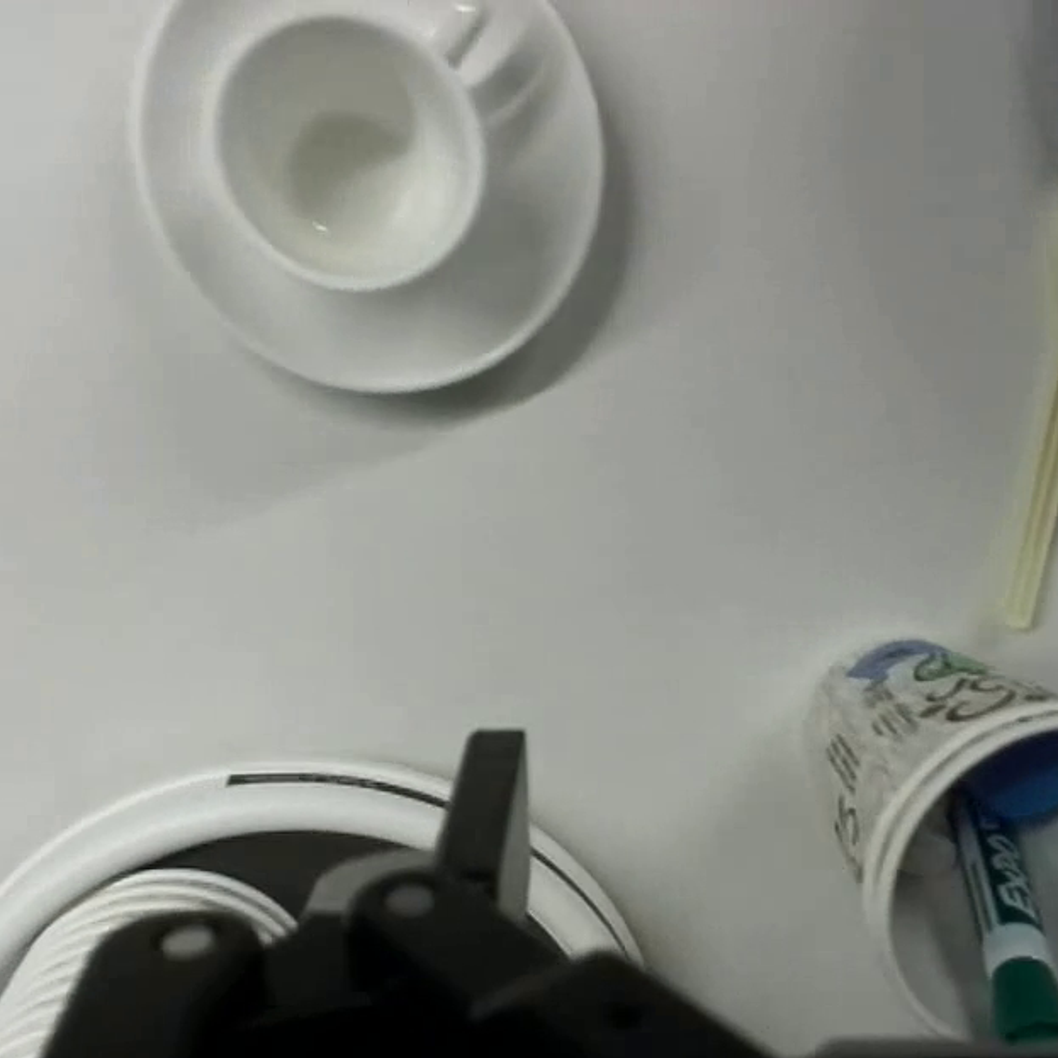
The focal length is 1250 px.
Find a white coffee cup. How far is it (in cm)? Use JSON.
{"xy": [348, 112], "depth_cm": 31.9}
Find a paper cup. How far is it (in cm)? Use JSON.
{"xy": [922, 710], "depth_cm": 32.3}
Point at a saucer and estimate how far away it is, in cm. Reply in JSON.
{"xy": [410, 337], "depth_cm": 33.7}
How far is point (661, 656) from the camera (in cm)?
38.3
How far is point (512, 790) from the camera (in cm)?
13.9
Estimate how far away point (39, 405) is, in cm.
34.4
